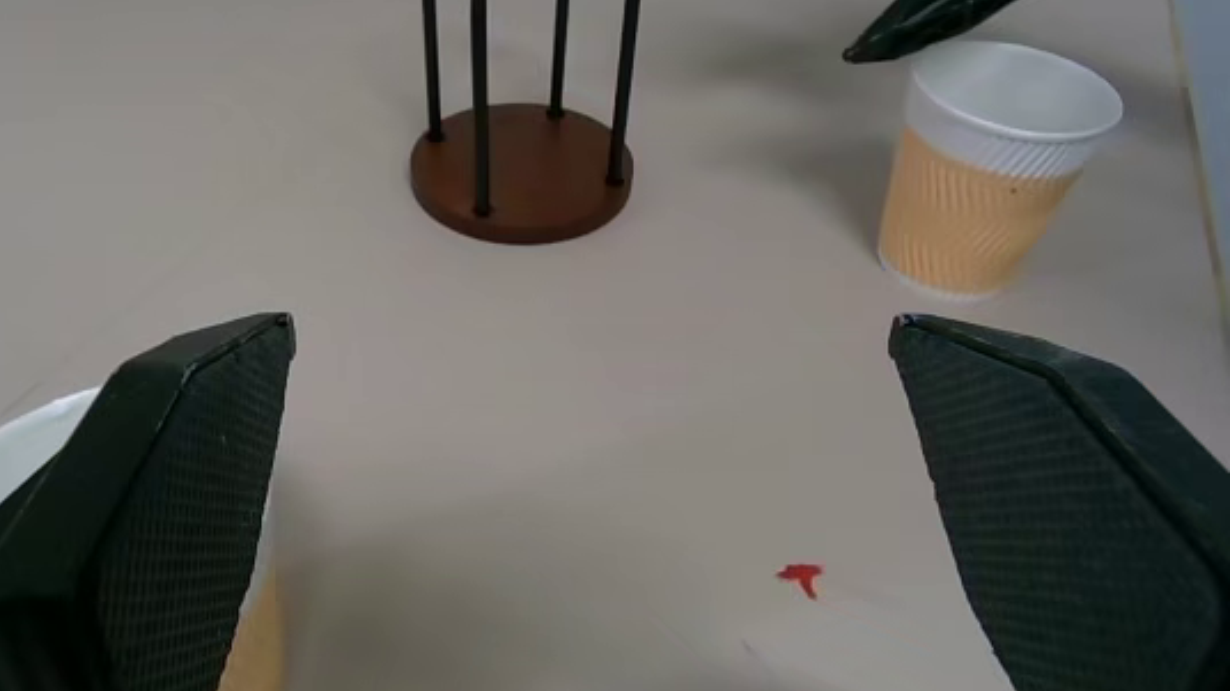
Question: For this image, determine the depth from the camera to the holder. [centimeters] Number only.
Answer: 40.6

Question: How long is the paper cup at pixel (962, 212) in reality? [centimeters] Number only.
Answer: 9.6

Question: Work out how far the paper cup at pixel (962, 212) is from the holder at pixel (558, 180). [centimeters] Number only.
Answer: 16.4

